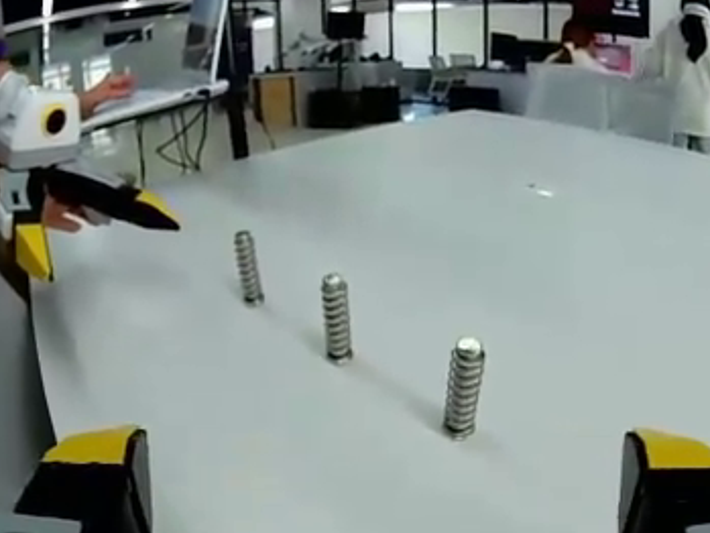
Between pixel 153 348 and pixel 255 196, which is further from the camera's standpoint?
pixel 255 196

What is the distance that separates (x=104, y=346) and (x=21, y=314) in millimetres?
128

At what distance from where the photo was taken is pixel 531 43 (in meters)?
4.189

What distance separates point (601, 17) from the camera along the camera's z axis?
2.372 metres

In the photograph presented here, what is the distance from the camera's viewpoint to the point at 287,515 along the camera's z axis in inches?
6.64

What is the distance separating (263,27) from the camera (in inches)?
189.08

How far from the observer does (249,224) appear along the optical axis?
48.4cm

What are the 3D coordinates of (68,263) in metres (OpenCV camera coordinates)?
(-0.331, 0.000, 0.416)

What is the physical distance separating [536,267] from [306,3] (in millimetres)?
5814

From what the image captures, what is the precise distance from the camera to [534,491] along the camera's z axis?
6.58 inches

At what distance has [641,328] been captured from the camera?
0.262 meters

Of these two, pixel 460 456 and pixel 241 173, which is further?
pixel 241 173

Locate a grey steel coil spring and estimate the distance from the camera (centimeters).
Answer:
(466, 391), 19.4 centimeters

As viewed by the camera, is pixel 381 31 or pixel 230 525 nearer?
pixel 230 525

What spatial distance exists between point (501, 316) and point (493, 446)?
0.120 meters

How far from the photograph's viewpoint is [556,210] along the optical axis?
18.57 inches

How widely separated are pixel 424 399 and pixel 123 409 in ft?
0.594

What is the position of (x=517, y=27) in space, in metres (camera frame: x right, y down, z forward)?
(2.096, -3.097, 4.678)
